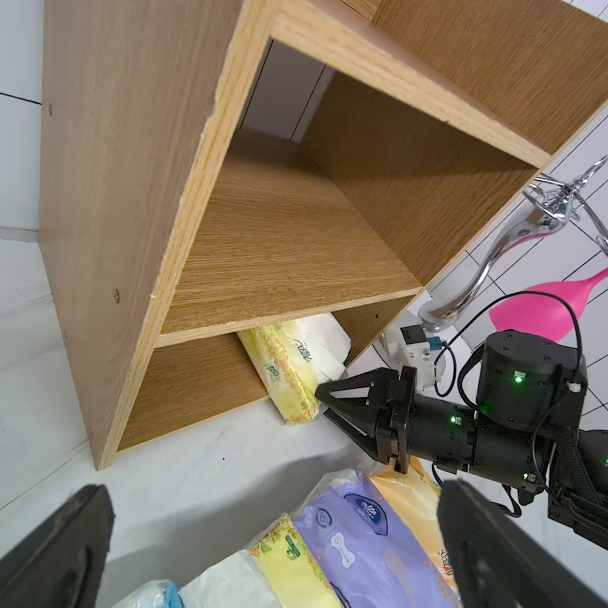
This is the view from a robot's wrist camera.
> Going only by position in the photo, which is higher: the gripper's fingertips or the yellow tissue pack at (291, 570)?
In the photo, the gripper's fingertips appear higher than the yellow tissue pack at (291, 570).
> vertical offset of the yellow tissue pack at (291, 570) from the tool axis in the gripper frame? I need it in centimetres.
It's 19.7 centimetres down.
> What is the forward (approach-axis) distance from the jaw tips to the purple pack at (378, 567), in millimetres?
Roughly 95 millimetres.
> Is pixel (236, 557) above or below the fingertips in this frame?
Pixel (236, 557) appears below the fingertips in the frame.
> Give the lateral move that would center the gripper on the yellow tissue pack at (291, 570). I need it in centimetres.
Estimate: 1.9 centimetres right.
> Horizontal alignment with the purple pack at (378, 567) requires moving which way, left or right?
My answer: right.
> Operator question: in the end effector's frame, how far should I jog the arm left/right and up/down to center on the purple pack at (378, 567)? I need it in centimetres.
Shift 9.0 centimetres right and 21.8 centimetres down.
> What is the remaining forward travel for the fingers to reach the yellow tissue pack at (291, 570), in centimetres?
Approximately 8.3 centimetres.
